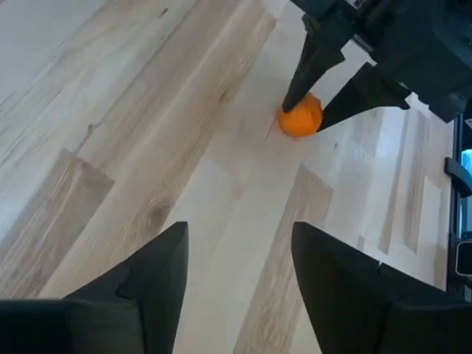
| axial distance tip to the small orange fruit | 8 in |
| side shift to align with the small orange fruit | right: 3 in |
